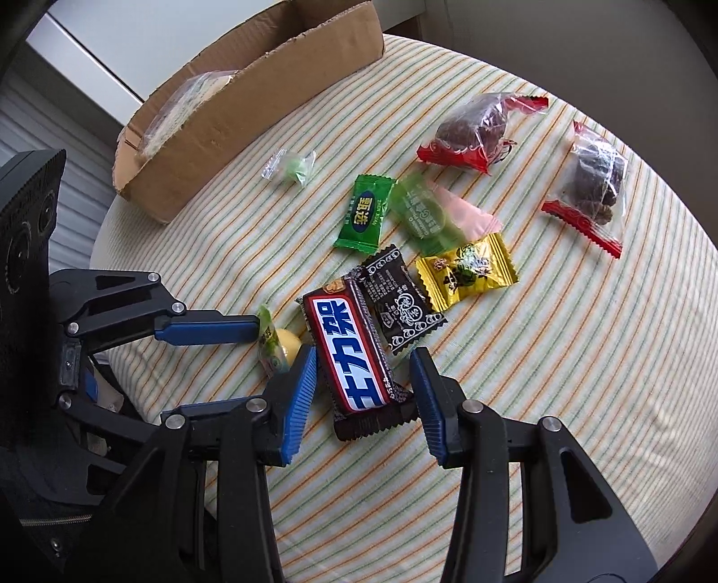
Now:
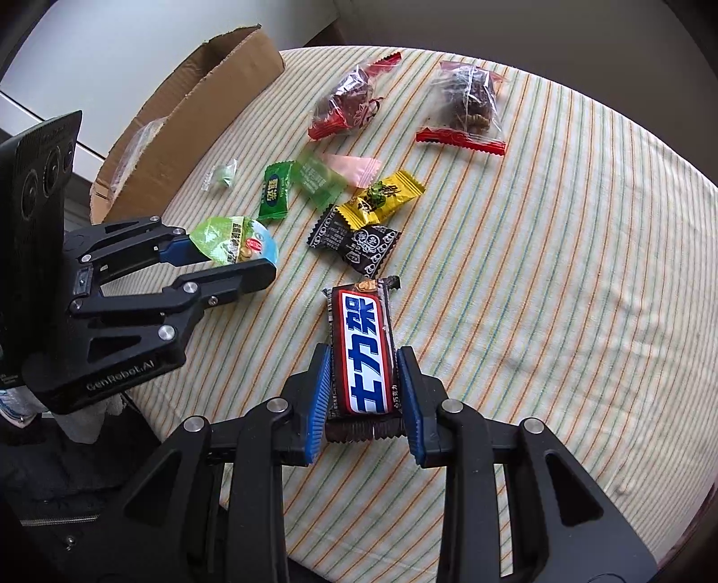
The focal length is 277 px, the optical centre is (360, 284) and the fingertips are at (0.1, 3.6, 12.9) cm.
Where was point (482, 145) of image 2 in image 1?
[603, 241]
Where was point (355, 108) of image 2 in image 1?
[491, 148]
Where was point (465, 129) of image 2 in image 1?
[593, 218]
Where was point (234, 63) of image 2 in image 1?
[333, 32]
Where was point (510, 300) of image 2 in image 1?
[583, 407]
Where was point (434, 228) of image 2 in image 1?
[541, 320]
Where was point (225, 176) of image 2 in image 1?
[298, 170]
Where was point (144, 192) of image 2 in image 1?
[186, 160]
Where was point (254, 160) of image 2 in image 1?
[338, 159]
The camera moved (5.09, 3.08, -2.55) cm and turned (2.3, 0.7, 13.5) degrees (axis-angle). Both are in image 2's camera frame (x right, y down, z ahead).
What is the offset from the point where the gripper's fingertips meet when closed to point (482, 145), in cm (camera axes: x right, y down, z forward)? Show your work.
In image 1: (603, 241)
Lens distortion: too large to triangulate
Depth by eye ≈ 13.3 cm
Right of the camera ≈ 7.0 cm
Down from the camera ≈ -7.9 cm
From the fingertips = (right, down, depth) − fingertips = (7.0, -7.9, 13.3) − (0.1, 3.6, 12.9) = (6.9, -11.5, 0.4) cm
Would the fingertips close on that exact spot? no
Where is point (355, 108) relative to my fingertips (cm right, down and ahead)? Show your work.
In image 1: (491, 148)
Lens distortion: too large to triangulate
Depth by eye ≈ 14.6 cm
Right of the camera ≈ -0.3 cm
Down from the camera ≈ -10.9 cm
From the fingertips = (right, down, depth) − fingertips = (-0.3, -10.9, 14.6) − (0.1, 3.6, 12.9) = (-0.4, -14.5, 1.7) cm
Would the fingertips close on that exact spot? no
